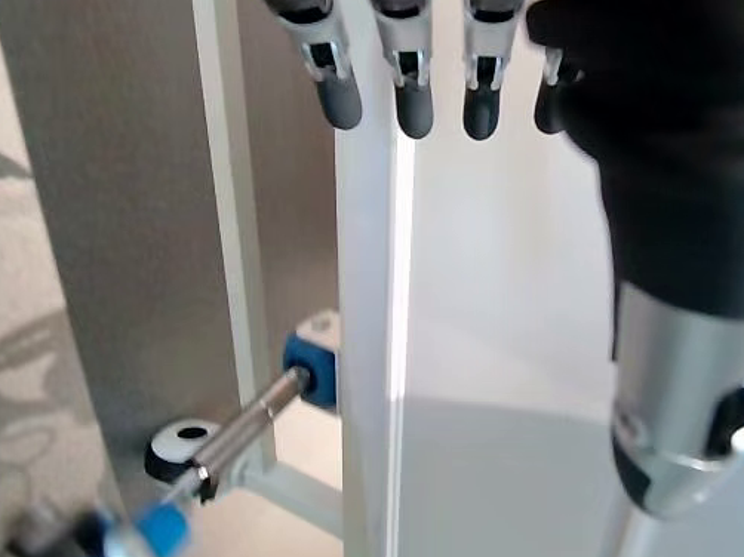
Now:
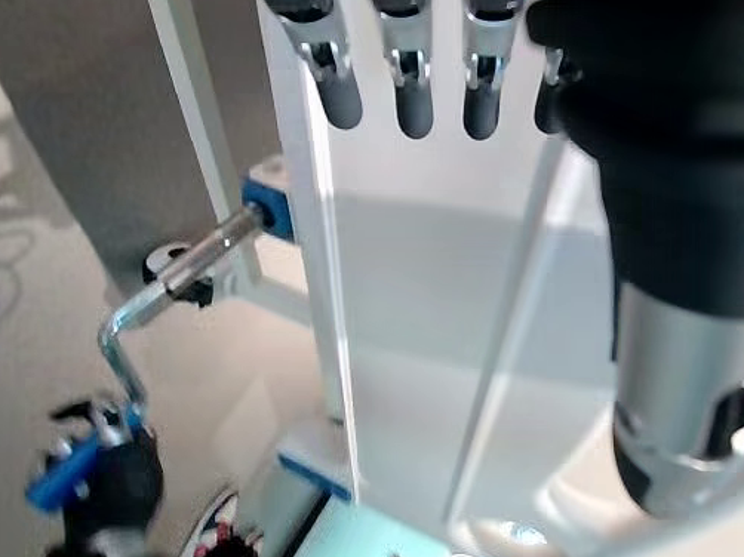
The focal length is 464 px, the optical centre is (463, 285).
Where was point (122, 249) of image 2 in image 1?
[129, 430]
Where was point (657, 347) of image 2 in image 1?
on the gripper
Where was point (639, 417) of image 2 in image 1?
on the gripper
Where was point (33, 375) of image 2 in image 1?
out of view
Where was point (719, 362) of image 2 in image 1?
on the gripper
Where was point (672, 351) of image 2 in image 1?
on the gripper
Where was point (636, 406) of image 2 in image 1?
on the gripper
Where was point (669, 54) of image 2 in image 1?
on the gripper
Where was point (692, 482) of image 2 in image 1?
on the gripper
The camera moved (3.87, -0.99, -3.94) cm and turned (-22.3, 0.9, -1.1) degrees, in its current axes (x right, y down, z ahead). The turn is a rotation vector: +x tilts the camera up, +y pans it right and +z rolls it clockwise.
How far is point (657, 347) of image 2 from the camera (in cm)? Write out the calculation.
Match in image 1: it moves with the camera, so can't triangulate
Depth by eye ≈ 7.1 cm
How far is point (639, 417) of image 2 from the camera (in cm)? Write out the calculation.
Match in image 1: it moves with the camera, so can't triangulate
Depth by eye ≈ 8.2 cm
